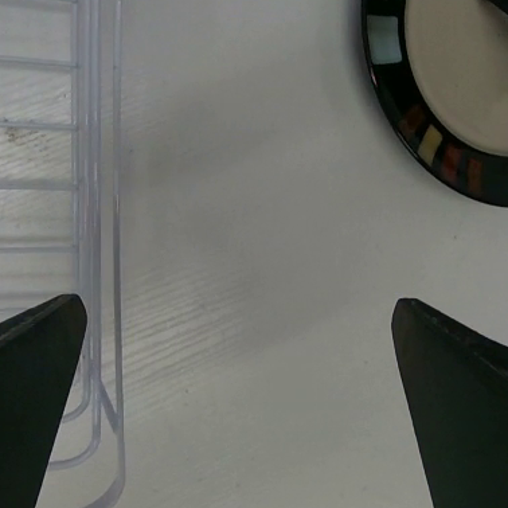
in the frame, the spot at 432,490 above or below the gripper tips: below
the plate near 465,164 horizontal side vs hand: right
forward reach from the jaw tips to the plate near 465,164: 165 mm
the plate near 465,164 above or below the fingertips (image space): above
